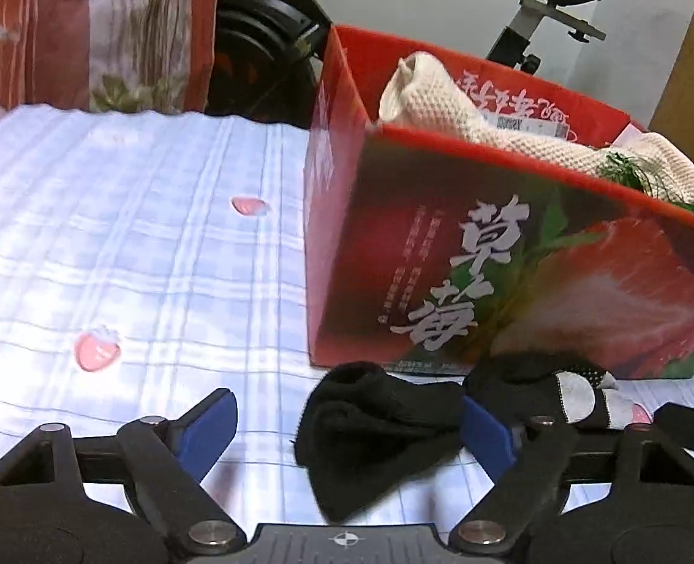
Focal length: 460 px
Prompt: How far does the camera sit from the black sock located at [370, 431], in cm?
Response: 17 centimetres

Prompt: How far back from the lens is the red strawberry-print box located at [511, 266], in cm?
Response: 19 centimetres

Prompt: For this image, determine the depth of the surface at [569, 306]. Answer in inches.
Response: 8 inches

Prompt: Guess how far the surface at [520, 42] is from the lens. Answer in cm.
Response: 83 centimetres

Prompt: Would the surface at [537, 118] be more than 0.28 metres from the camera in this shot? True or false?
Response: True

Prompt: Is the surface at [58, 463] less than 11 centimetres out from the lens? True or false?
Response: True

